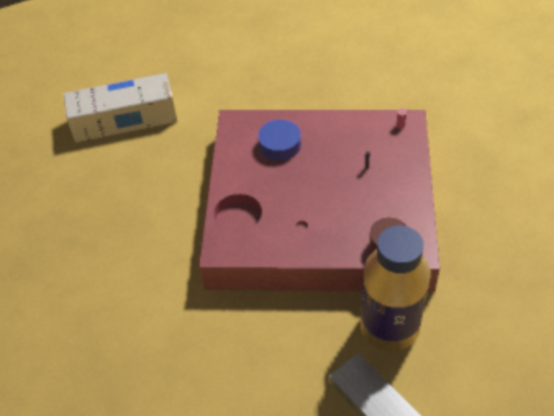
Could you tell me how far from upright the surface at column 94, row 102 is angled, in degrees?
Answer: 89°
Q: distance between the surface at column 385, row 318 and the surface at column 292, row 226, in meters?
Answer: 0.12 m
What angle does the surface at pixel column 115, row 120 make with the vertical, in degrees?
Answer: 0°
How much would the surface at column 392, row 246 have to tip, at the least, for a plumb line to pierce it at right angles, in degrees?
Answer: 0°
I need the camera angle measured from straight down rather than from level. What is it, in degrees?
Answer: 39°
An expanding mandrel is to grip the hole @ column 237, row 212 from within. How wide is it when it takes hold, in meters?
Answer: 0.04 m
